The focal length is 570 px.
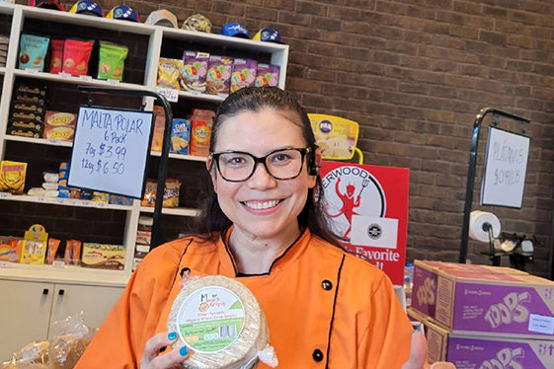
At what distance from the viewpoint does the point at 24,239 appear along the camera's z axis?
3.81 meters

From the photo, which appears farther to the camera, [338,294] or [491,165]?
[491,165]

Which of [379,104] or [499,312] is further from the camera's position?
[379,104]

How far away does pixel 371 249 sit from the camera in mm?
2611

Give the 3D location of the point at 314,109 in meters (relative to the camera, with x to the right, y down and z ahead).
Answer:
(0.30, -0.61, 4.58)

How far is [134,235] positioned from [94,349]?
258cm

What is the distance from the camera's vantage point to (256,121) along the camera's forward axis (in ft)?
4.48

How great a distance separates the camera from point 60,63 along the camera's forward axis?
3.84 m

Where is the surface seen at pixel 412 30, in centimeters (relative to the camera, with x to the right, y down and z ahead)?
(114, -130, 475)

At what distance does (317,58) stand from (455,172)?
154cm

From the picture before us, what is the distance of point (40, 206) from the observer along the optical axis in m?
4.12

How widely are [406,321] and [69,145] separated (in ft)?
10.0

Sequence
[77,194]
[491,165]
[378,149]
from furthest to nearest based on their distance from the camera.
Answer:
[378,149]
[77,194]
[491,165]

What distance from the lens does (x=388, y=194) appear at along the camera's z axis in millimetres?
2673

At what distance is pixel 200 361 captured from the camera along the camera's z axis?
107cm

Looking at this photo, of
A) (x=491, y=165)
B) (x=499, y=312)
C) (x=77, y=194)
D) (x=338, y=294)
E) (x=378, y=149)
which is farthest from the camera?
(x=378, y=149)

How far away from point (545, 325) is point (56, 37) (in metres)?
3.58

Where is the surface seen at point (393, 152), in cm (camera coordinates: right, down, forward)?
(97, -27, 472)

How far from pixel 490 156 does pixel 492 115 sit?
2.18 m

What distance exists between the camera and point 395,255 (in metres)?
2.62

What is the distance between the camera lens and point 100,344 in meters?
1.35

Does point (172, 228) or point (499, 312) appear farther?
point (172, 228)

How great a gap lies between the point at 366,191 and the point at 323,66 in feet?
7.18
